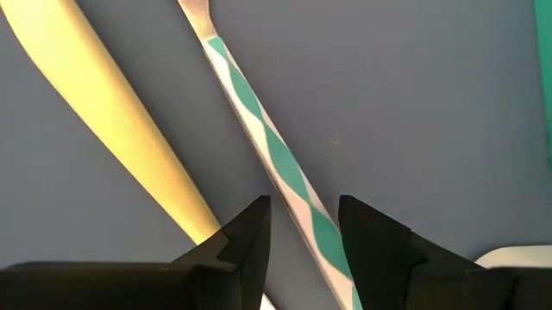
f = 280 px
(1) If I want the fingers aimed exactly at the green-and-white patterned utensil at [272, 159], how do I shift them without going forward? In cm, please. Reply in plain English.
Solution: Shift 1.3 cm left and 1.9 cm up.
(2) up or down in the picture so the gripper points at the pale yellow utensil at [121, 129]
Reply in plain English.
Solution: Needs to go up.
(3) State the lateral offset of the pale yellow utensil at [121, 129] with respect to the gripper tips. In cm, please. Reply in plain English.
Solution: Around 6.1 cm left.
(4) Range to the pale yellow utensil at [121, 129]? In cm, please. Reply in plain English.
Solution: Approximately 9.1 cm.
